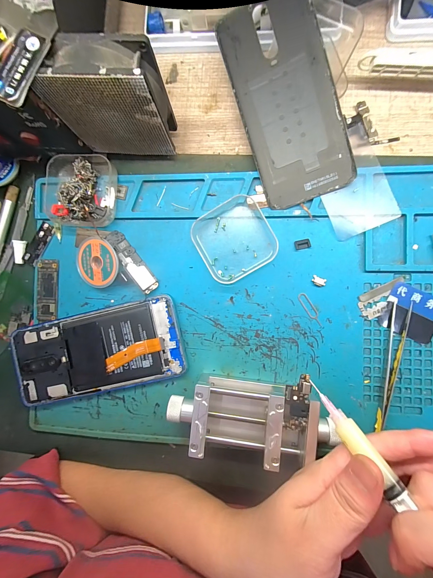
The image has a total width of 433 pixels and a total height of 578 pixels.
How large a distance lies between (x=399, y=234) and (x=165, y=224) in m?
0.206

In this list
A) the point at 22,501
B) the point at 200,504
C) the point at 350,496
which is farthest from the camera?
the point at 22,501

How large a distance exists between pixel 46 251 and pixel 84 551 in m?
0.257

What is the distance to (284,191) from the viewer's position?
0.711ft

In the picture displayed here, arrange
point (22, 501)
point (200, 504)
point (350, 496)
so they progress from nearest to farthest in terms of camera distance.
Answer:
point (350, 496) < point (200, 504) < point (22, 501)

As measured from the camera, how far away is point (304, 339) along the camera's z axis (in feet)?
0.710

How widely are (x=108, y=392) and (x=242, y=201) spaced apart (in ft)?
0.714

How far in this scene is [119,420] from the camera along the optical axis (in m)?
0.232

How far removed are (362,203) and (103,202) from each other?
9.08 inches

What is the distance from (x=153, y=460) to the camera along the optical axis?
0.759 ft

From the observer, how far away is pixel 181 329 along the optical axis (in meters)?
0.227

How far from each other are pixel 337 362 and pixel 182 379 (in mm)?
139

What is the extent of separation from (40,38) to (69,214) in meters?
0.120

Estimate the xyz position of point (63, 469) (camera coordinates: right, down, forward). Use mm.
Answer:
(-148, 174, 236)

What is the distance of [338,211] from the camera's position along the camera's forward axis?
8.29 inches

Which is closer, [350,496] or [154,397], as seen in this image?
[350,496]

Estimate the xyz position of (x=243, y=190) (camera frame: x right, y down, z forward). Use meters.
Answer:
(0.024, -0.089, 0.220)

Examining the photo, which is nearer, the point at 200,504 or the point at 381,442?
the point at 381,442

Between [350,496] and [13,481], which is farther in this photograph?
[13,481]

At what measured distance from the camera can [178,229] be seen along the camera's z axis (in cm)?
22.9

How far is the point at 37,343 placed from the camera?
0.765 feet

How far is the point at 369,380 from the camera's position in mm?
210

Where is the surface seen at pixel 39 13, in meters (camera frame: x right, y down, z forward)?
(-0.106, -0.165, 0.147)
